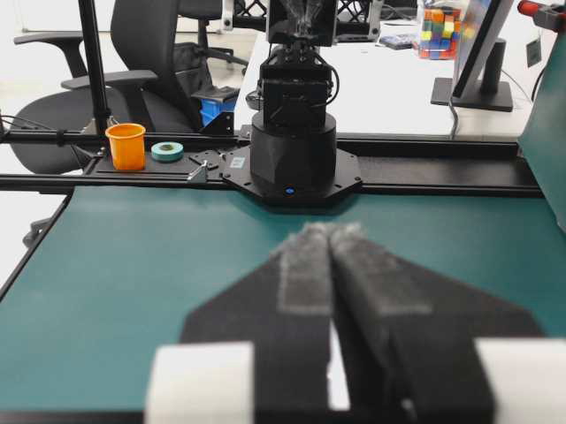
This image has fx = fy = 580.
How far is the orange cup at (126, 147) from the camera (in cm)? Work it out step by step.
True span ≈ 5.1 cm
Endpoints: (110, 147), (144, 147)
Apparent span = 144 - 110 = 34 px
Depth = focal length · true span / apparent span = 580 · 5.1 / 34 = 87.0 cm
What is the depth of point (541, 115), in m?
0.865
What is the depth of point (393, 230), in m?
0.745
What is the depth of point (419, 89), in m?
1.296
